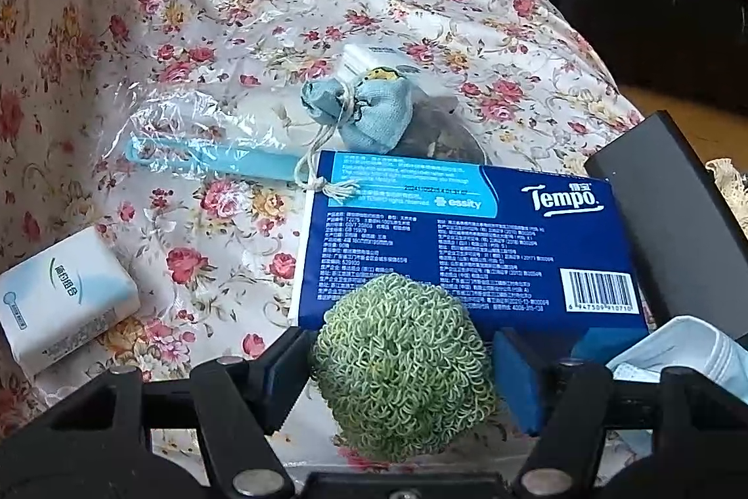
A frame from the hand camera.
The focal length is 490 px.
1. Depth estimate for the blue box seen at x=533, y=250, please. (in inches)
Approximately 8.1 inches.
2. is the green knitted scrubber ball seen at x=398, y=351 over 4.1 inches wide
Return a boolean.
False
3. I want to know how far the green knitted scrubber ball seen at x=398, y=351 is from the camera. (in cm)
Approximately 12.0 centimeters.
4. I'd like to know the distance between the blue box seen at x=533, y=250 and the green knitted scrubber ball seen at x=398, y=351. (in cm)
Approximately 10.4 centimeters.
